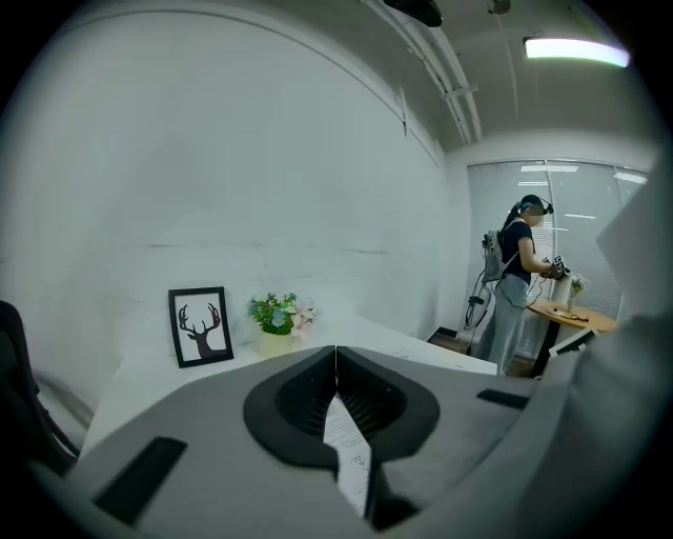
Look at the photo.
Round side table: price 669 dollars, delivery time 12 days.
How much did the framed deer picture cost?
The photo doesn't show its price, so I can't tell.
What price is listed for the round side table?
669 dollars.
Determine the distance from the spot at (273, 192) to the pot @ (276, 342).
45.6 cm
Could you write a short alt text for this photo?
A gripper hovers over a white table by a wall, while a person wearing a backpack stands at a round wooden table in the background.
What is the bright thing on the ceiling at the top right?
A fluorescent light fixture.
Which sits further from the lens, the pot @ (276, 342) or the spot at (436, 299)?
the spot at (436, 299)
